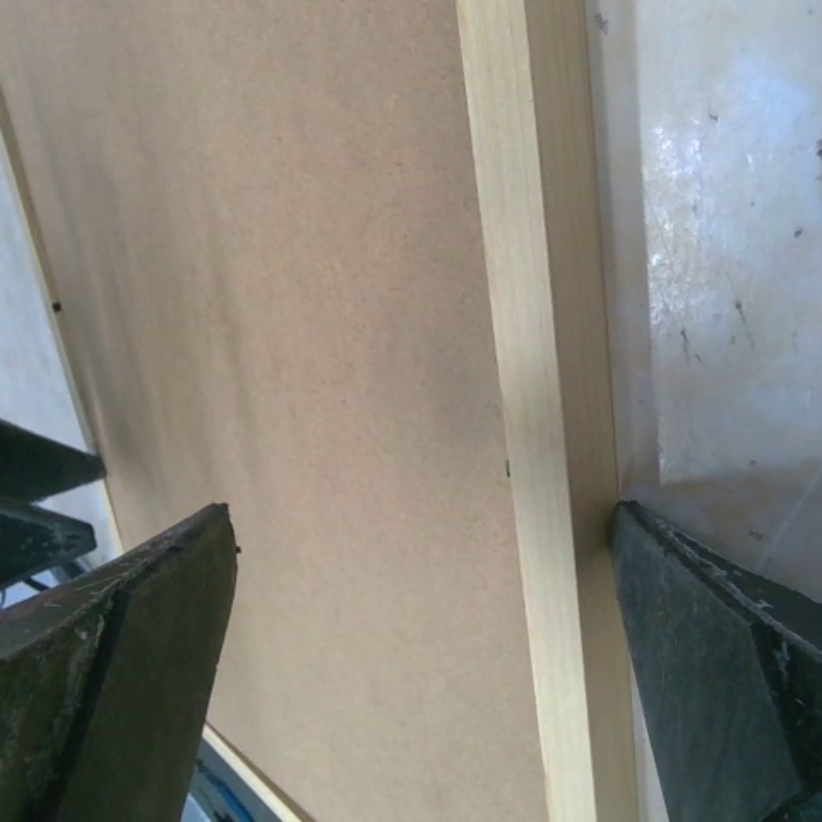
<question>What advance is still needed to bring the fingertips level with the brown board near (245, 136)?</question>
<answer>0.117 m</answer>
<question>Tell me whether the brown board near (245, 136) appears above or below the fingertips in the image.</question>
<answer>above</answer>
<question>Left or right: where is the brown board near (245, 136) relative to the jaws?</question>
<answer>left</answer>
